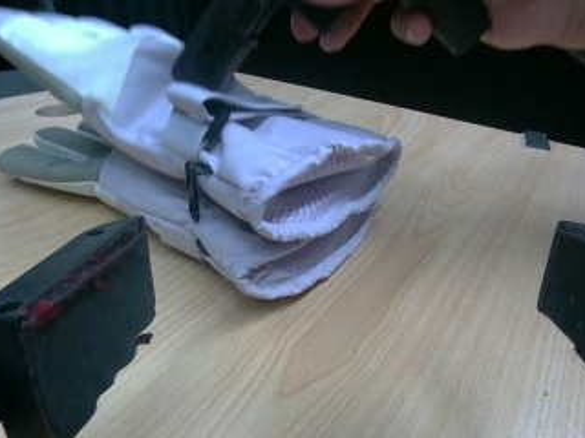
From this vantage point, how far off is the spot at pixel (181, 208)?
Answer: approx. 20.5 cm
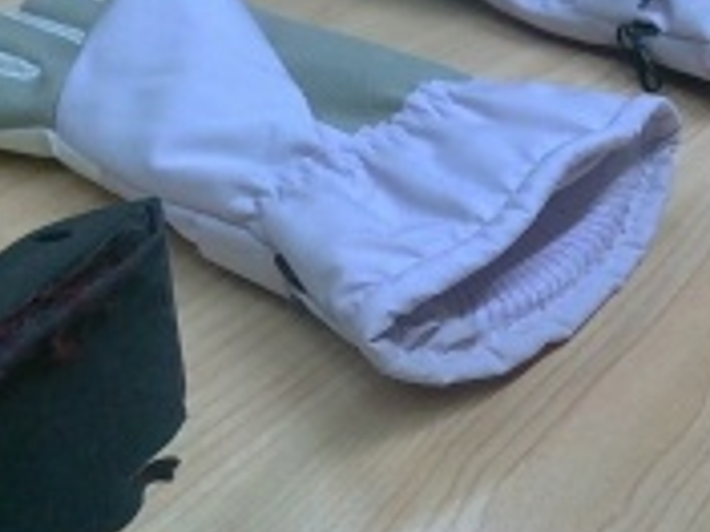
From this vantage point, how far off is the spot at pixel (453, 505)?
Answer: approx. 16.4 cm
